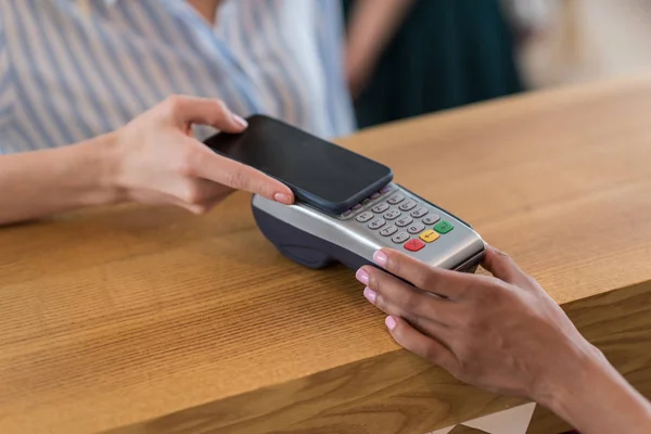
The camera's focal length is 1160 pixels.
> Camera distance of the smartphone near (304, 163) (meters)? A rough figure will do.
about 0.85 m
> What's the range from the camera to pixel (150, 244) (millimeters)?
about 892 mm
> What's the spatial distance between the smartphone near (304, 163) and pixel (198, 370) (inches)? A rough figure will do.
about 7 in
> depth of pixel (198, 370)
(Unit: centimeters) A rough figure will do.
about 76 cm
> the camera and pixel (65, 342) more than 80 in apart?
no
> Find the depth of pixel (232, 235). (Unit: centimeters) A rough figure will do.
about 90 cm
